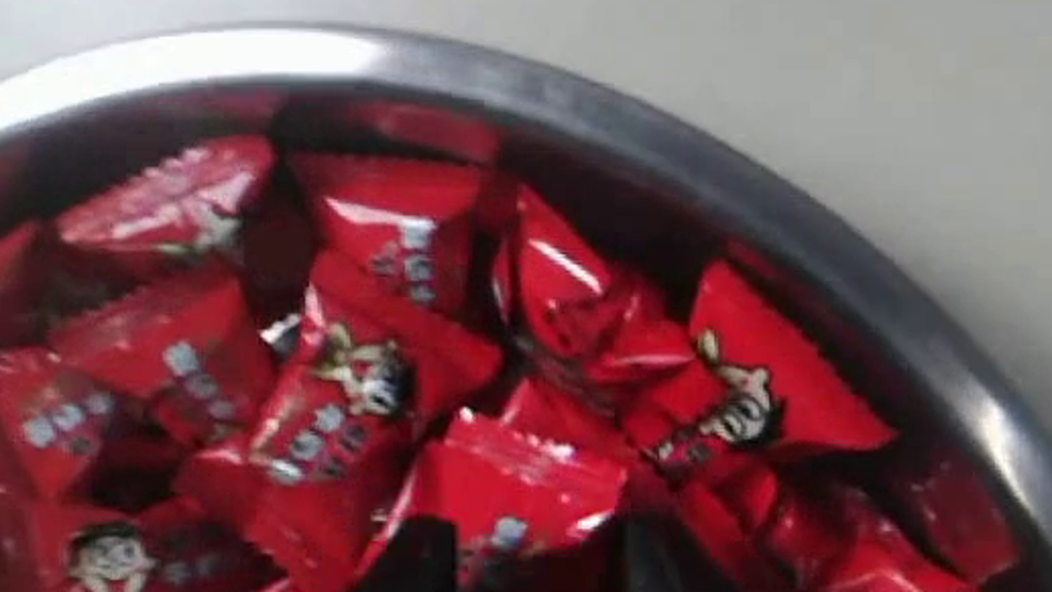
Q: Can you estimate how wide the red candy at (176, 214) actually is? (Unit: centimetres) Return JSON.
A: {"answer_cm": 1.4}
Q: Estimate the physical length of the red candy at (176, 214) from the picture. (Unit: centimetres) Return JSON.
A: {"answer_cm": 3.0}
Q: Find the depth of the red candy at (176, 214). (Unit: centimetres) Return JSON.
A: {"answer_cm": 13.9}
